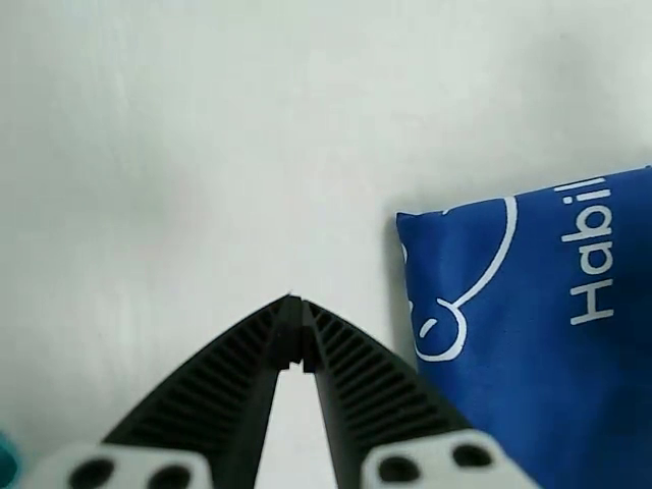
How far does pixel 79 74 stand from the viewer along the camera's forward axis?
184mm

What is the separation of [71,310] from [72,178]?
0.056m

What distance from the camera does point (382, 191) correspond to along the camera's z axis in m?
0.188

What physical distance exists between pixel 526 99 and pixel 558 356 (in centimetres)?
10.5

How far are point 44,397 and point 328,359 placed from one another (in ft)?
0.539

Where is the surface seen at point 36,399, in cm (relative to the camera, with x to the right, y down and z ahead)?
(-12.3, 7.1, 20.4)

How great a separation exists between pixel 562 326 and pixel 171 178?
0.560 ft

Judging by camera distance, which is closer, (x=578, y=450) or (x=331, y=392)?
(x=331, y=392)

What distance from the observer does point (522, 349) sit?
19.2 centimetres

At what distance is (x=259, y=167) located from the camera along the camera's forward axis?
188 mm

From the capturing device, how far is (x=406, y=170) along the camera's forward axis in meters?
0.186

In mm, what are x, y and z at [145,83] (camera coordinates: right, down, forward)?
(-68, -61, 184)

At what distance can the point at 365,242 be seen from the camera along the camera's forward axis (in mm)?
191

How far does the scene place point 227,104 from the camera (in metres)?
0.184

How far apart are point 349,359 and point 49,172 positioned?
0.508 feet

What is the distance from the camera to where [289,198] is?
189 mm

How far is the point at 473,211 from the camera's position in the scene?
18.1cm

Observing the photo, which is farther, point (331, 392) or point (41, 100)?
point (41, 100)

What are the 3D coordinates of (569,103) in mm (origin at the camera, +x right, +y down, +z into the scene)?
(98, -52, 179)

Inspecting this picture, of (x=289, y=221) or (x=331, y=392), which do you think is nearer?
(x=331, y=392)

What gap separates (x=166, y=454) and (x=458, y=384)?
0.147 metres
